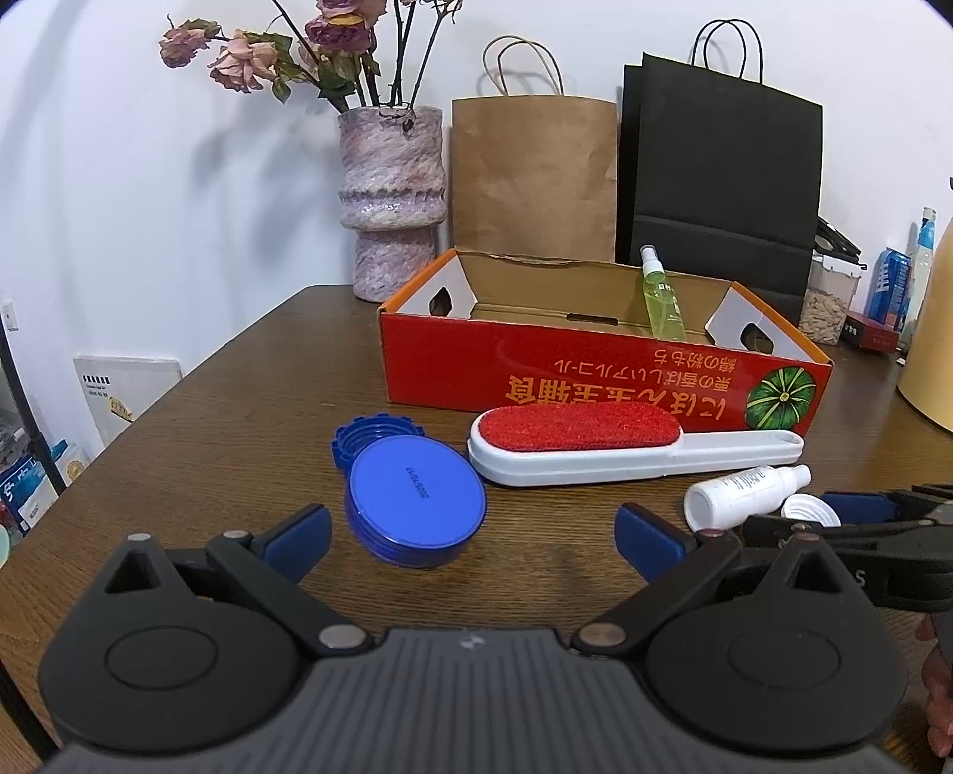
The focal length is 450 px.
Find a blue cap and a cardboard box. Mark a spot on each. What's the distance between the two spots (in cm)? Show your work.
Blue cap: at (415, 501), depth ~ 19.5 cm
Cardboard box: at (481, 331), depth ~ 28.0 cm
Difference in the image plane ~ 9.3 cm
Depth difference = 28.0 - 19.5 = 8.5 cm
Distance = sqrt(difference in the image plane**2 + depth difference**2) = sqrt(9.3**2 + 8.5**2) = 12.6 cm
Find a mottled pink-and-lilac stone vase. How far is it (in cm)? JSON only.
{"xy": [392, 152], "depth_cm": 43.1}
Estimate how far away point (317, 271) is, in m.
0.640
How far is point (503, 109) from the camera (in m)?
0.463
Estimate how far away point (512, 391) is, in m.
0.299
